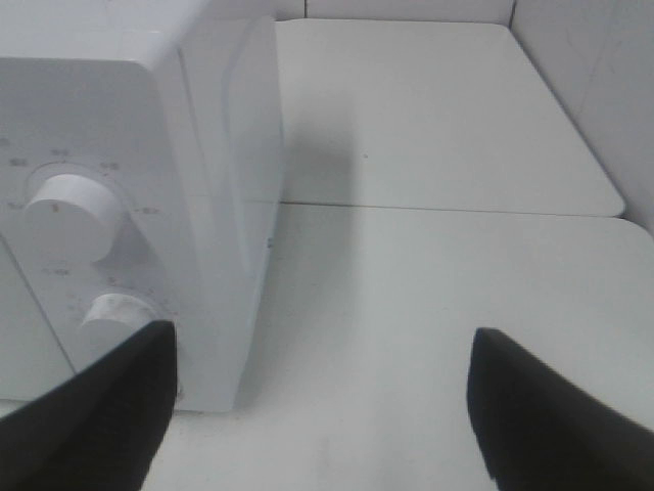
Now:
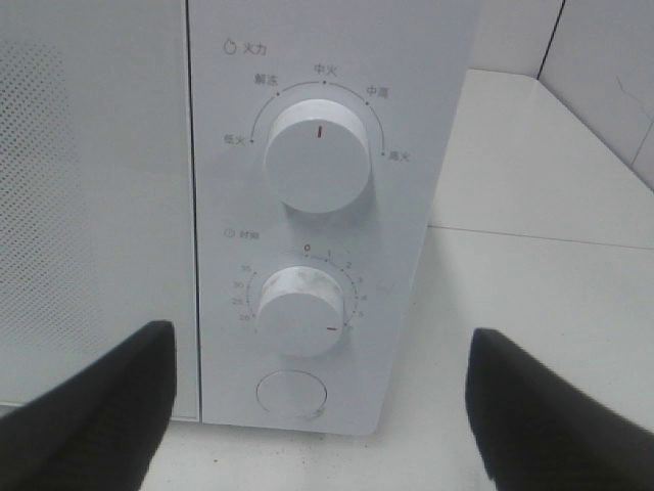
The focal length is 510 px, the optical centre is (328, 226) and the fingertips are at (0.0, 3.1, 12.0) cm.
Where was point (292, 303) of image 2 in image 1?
[99, 326]
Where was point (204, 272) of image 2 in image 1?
[41, 299]
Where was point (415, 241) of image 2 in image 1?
[194, 272]
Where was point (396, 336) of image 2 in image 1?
[216, 340]
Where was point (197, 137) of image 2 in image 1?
out of view
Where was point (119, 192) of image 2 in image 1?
out of view
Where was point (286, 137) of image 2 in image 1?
[32, 212]
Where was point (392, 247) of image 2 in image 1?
[179, 276]
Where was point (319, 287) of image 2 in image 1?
[121, 312]
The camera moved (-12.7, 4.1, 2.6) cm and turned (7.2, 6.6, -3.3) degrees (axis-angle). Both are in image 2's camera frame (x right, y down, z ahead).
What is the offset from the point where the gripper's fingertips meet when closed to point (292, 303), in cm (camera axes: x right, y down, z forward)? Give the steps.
In image 1: (99, 326)
Lens distortion: small
Corrected for the turn = (99, 326) rotated by (-7.2, -6.6, 3.3) degrees = (7, 387)
Shift in x = 7 - 292 = -285 px
Pixels from centre = 7 - 328 = -321 px
Depth = (focal length × move right - pixels from centre × move ahead) / shift = (510 × (-12.7) - (-321) × 2.6) / (-285) = (-6477 - (-834.6)) / (-285) = -5642.4 / (-285) = 19.8 cm
Right of the camera = (x - centre x) × depth / focal length = (292 - 328) × 19.8 / 510 = -1.4 cm
Down from the camera = (y - centre y) × depth / focal length = (303 - 226) × 19.8 / 510 = 3.0 cm
From the fingertips = (right, down, depth) - fingertips = (-1.4, 3.0, 19.8) - (0.0, 3.1, 12.0) = (-1.4, -0.1, 7.8) cm
Would closing now pinch that exact spot? no
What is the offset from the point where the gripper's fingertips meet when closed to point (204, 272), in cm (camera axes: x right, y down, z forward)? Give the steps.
In image 1: (41, 299)
Lens distortion: small
Corrected for the turn = (41, 299) rotated by (-7.2, -6.6, 3.3) degrees = (-57, 354)
Shift in x = -57 - 204 = -261 px
Pixels from centre = -57 - 328 = -385 px
Depth = (focal length × move right - pixels from centre × move ahead) / shift = (510 × (-12.7) - (-385) × 2.6) / (-261) = (-6477 - (-1001)) / (-261) = -5476 / (-261) = 21.0 cm
Right of the camera = (x - centre x) × depth / focal length = (204 - 328) × 21.0 / 510 = -5.1 cm
Down from the camera = (y - centre y) × depth / focal length = (272 - 226) × 21.0 / 510 = 1.9 cm
From the fingertips = (right, down, depth) - fingertips = (-5.1, 1.9, 21.0) - (0.0, 3.1, 12.0) = (-5.1, -1.2, 9.0) cm
Would closing now pinch that exact spot? no
